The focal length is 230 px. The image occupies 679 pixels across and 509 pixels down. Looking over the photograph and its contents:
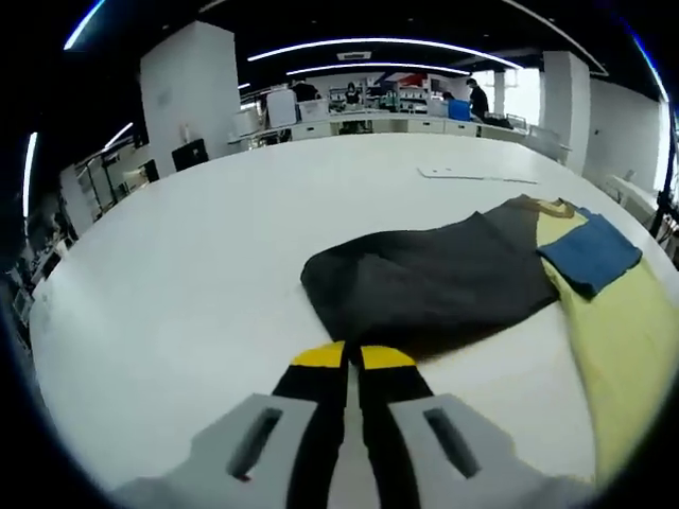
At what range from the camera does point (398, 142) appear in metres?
0.674

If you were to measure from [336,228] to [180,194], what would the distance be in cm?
55.8

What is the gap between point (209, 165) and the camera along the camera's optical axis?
0.778 meters

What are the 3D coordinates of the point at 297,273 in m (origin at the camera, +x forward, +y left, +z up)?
(0.196, 0.047, -0.020)

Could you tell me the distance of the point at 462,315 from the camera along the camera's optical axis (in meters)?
0.136

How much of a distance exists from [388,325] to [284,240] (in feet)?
0.522

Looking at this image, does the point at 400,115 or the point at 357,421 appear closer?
the point at 357,421

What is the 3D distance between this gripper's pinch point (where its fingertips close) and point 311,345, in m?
0.029

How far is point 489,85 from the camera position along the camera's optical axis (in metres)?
3.867

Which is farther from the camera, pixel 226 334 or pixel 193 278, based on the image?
pixel 193 278

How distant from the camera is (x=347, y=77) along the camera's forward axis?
477.9 cm

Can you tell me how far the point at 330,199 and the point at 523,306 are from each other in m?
0.275

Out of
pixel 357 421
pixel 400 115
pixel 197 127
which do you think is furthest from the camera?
pixel 400 115

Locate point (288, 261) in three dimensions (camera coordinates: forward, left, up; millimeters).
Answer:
(212, 60, -11)

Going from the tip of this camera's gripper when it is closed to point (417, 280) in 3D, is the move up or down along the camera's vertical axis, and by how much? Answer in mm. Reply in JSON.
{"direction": "up", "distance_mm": 27}

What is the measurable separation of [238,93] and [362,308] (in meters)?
3.441

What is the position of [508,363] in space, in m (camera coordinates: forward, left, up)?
(0.104, -0.103, -0.073)

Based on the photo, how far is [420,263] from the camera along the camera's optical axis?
0.183 m

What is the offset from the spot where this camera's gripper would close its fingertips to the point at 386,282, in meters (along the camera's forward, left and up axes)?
(0.035, -0.029, 0.027)

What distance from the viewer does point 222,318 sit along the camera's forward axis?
0.514 ft

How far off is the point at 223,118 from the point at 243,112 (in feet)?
1.880

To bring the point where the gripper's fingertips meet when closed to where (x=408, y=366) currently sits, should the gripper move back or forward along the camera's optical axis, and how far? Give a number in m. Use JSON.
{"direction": "back", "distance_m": 0.040}

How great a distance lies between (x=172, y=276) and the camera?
8.08 inches

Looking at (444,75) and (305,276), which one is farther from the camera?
(444,75)

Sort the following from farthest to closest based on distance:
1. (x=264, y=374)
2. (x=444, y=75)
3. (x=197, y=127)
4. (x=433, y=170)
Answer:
1. (x=444, y=75)
2. (x=197, y=127)
3. (x=433, y=170)
4. (x=264, y=374)

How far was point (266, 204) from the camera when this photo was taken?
13.11 inches

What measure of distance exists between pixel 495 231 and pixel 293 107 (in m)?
2.239
